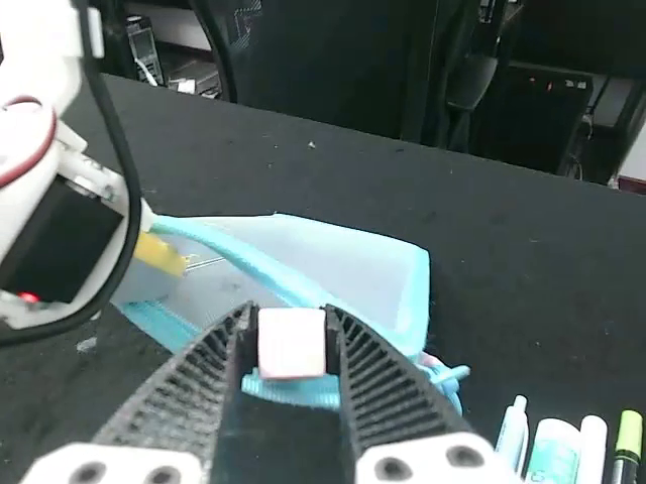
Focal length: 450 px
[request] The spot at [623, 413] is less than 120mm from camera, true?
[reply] no
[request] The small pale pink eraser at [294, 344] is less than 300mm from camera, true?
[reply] yes
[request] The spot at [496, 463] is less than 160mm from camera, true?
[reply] yes
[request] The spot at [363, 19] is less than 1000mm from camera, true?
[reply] yes
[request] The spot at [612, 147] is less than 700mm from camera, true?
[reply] no
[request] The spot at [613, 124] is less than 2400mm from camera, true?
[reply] yes
